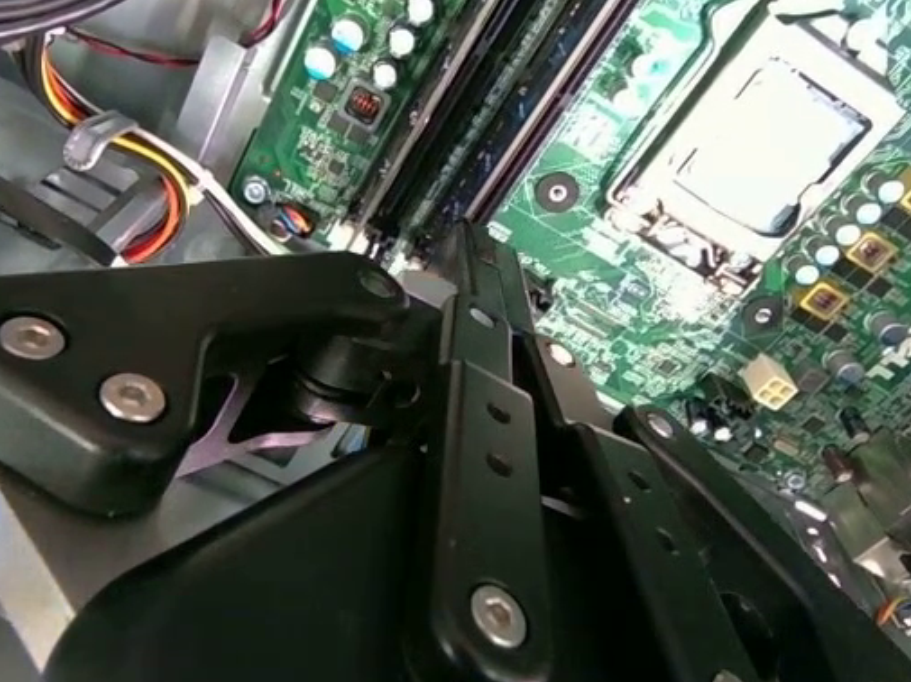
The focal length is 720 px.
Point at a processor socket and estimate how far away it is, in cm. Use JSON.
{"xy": [774, 114], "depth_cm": 18.0}
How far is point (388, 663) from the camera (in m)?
0.06
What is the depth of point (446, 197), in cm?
20.0
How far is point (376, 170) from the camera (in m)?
0.19
